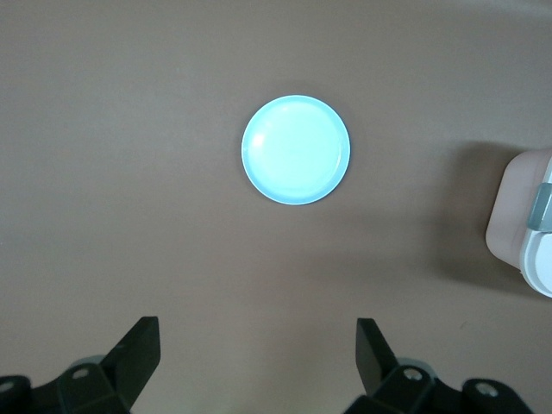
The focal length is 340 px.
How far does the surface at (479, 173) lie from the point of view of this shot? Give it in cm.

59.0 cm.

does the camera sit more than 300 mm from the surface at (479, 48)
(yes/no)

Yes.

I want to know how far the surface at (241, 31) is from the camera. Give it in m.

0.566 m.

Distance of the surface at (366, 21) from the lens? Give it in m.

0.560 m.

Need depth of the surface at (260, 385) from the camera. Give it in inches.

25.6 in.

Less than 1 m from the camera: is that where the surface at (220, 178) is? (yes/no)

Yes.

